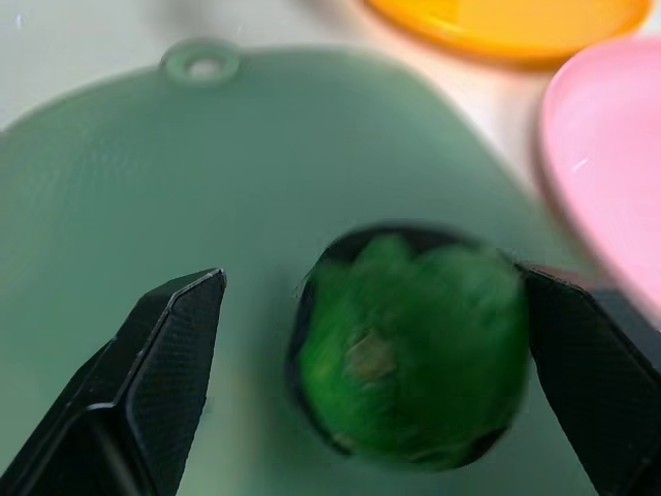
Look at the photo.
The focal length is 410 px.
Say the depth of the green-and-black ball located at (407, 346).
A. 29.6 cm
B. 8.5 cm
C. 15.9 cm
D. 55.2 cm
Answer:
B
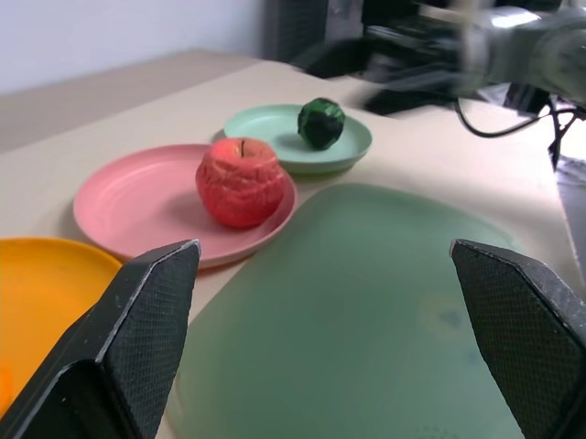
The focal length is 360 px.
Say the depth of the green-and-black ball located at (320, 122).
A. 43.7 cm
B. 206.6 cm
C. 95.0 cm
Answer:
A
